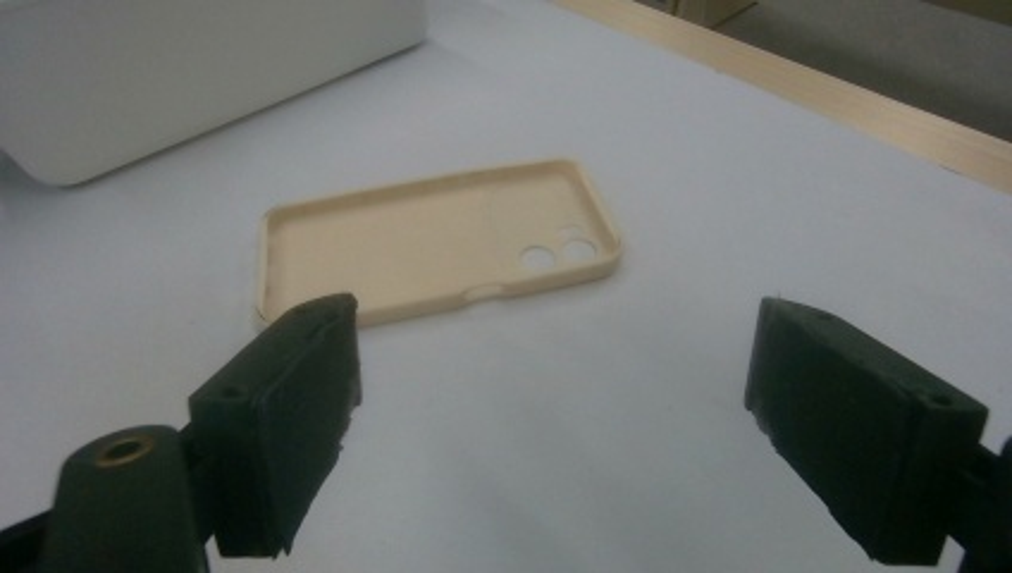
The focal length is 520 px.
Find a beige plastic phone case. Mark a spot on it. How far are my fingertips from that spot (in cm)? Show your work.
Where the fingertips would meet: pixel (546, 316), depth ≈ 11.2 cm
Beige plastic phone case: pixel (430, 244), depth ≈ 25.7 cm
Ahead = object depth - fingertip depth = 25.7 - 11.2 = 14.5 cm
Right of the fingertips ≈ -4.6 cm
Down from the fingertips ≈ -2.7 cm
Distance = √(ahead² + right² + down²) = √(14.5² + (-4.6)² + (-2.7)²) = 15.4 cm
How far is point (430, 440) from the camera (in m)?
0.20
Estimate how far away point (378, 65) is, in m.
0.37
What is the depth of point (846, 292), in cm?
23.6
